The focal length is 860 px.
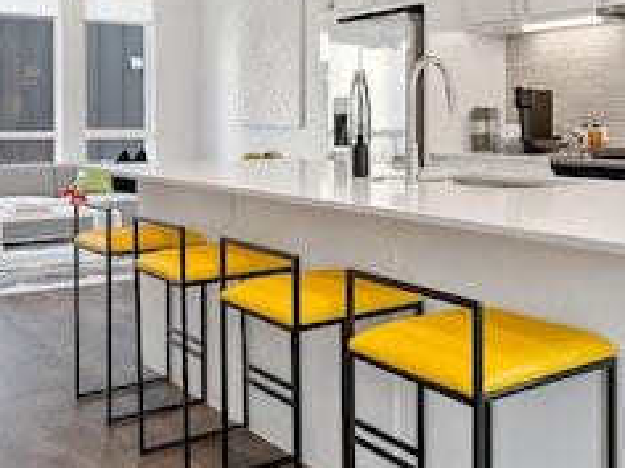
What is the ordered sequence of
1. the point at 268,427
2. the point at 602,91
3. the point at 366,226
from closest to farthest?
the point at 366,226
the point at 268,427
the point at 602,91

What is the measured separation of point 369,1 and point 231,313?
3053 millimetres

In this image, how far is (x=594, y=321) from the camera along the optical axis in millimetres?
1780

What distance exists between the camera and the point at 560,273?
1855 mm

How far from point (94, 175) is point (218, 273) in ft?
18.8

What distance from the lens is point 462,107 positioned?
5203mm

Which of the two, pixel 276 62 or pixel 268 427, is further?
pixel 276 62

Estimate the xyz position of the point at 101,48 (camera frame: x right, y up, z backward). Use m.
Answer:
(-2.20, 1.99, -9.30)

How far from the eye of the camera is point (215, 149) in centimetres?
941

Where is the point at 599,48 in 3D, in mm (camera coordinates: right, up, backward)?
(1636, 1050, -4655)

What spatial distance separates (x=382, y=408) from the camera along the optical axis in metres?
2.47

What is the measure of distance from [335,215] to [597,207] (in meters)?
1.00

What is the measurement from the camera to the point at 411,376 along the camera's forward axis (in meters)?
1.73

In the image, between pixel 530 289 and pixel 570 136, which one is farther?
pixel 570 136

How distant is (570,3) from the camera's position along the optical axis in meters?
4.36

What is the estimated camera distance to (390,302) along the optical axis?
2.20 m

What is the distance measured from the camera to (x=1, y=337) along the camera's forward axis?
471 cm

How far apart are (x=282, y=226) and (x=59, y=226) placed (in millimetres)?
4789

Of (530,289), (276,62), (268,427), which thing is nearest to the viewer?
(530,289)

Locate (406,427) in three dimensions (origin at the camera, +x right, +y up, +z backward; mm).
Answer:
(263, -512, -2389)

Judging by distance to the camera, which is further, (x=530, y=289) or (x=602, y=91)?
(x=602, y=91)

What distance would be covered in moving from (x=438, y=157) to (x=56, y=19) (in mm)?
5303

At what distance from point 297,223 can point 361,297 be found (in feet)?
2.34
